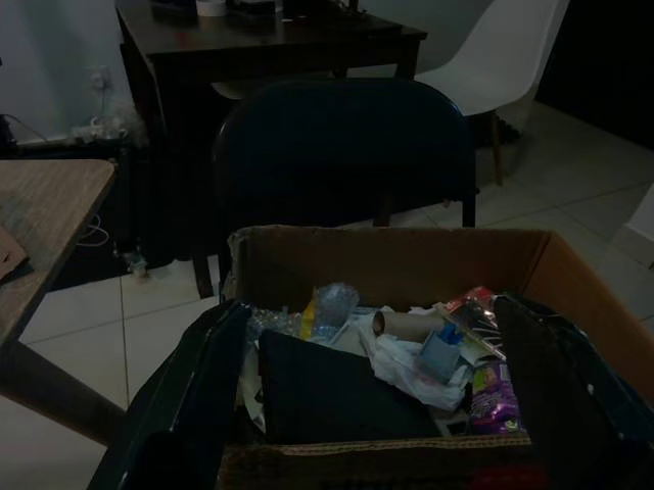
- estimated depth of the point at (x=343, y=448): 342 mm
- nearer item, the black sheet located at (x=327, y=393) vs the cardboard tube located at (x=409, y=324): The black sheet
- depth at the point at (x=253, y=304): 643 mm
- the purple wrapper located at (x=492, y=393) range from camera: 504 mm
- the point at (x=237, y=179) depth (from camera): 622 mm
